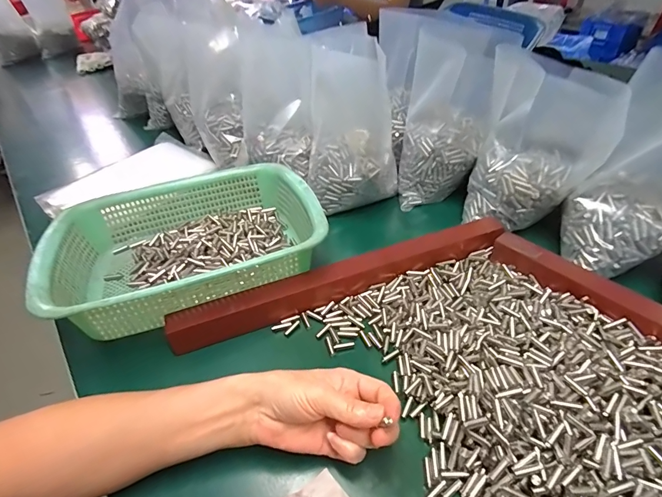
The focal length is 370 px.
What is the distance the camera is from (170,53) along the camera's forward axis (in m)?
0.668

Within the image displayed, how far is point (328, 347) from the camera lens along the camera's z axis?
1.245 feet

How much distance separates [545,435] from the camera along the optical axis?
267mm

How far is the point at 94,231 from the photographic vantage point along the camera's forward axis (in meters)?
0.481

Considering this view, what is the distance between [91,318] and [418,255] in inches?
13.45

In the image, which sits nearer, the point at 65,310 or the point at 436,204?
the point at 65,310

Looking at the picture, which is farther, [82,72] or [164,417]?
[82,72]

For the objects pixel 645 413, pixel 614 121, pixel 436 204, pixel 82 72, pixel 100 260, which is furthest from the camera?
pixel 82 72

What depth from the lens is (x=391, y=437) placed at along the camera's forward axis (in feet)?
0.871

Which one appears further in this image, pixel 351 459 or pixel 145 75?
pixel 145 75

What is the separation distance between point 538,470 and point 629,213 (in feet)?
0.947

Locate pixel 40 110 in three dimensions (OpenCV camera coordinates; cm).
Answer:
(-88.7, -42.1, 113.3)

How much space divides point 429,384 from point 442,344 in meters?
0.041

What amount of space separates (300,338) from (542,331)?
23.3cm

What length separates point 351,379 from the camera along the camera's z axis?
0.993 feet

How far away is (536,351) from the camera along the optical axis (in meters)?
0.329

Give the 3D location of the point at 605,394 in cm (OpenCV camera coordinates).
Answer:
(22.0, 11.7, 29.7)

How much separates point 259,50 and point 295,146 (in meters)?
0.170

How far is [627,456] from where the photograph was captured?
0.264 metres

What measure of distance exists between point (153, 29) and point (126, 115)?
0.844 feet

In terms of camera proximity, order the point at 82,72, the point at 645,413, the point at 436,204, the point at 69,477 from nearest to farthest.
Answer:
1. the point at 69,477
2. the point at 645,413
3. the point at 436,204
4. the point at 82,72

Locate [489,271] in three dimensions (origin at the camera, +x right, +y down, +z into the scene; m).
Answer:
(0.184, 0.027, 0.432)

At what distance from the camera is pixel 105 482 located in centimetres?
27.4
